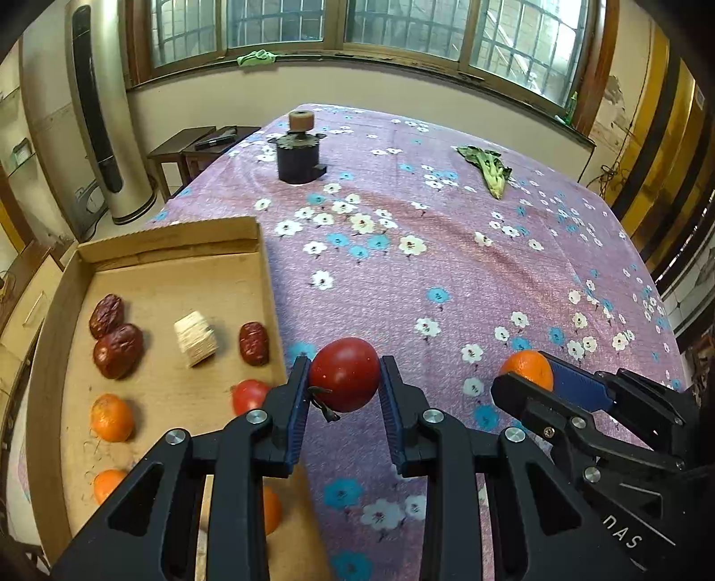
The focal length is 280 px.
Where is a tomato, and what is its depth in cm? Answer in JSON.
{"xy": [346, 366], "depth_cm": 10.3}
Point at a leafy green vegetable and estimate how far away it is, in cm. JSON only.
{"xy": [487, 160], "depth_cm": 42.3}
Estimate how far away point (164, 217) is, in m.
0.27
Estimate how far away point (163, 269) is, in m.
0.22
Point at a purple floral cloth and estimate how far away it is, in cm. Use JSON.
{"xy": [398, 250], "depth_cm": 27.3}
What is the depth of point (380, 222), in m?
0.28
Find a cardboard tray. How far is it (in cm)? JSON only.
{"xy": [167, 273], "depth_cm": 22.1}
